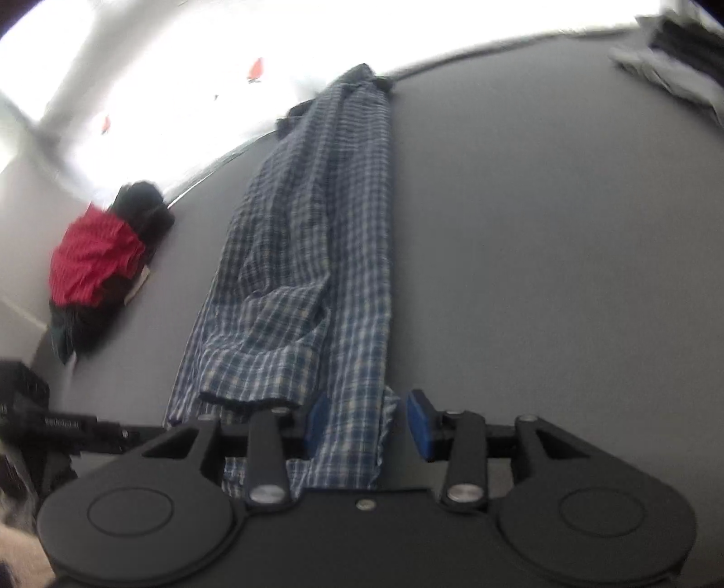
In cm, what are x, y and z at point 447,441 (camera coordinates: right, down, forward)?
(2.2, 3.6, 8.9)

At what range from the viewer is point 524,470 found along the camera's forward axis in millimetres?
68

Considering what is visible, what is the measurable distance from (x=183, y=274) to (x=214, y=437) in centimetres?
50.0

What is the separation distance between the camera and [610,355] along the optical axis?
0.531 feet

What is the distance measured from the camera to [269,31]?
1.438ft

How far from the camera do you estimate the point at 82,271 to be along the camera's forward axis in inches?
19.11

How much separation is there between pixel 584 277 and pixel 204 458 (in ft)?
0.760

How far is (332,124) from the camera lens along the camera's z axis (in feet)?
1.249

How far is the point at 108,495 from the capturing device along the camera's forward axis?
4.3cm

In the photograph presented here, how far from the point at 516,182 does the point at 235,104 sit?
2.060 feet

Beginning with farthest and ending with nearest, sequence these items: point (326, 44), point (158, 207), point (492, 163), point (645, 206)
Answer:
point (158, 207) → point (326, 44) → point (492, 163) → point (645, 206)

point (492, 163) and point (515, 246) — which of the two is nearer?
point (515, 246)

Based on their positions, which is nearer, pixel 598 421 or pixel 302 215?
pixel 598 421

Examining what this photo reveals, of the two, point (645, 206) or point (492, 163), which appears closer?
point (645, 206)

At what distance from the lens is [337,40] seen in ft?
1.531

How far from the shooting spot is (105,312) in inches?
20.42

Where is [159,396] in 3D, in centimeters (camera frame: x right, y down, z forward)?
(-25.9, 10.3, 34.7)

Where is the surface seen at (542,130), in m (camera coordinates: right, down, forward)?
(0.187, -0.199, 0.293)

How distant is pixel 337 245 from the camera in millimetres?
313

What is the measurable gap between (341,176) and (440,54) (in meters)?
0.408

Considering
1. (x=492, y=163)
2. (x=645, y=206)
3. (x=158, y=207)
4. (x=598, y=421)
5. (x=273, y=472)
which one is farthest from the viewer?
(x=158, y=207)

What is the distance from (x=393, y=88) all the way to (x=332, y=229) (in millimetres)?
406

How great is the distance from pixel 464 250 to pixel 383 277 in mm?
69
